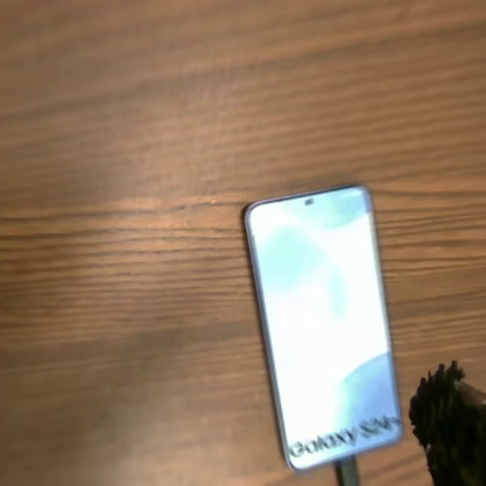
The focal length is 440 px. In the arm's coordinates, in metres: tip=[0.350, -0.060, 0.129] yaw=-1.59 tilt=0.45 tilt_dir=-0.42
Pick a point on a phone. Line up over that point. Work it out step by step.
Phone: at (311, 230)
Where the gripper would land: (126, 293)
Error right in the picture ≈ 0.102 m
Error up in the picture ≈ 0.036 m
Picture right, in the arm's axes = (cos(yaw), sin(yaw)) = (cos(-1.59), sin(-1.59)) = (-0.019, -1.000)
Picture up, in the arm's axes = (-sin(yaw), cos(yaw)) = (1.000, -0.019)
Move = error right × picture right + error up × picture up = 0.102 × (-0.019, -1.000) + 0.036 × (1.000, -0.019) = (0.034, -0.103) m
Target = tip + move = (0.350, -0.060) + (0.034, -0.103) = (0.384, -0.163) m
Distance to move = √(0.034² + (-0.103)²) = 0.108 m
Lined up to begin with (within 0.02 m)? 0.108 ≥ 0.02, so no
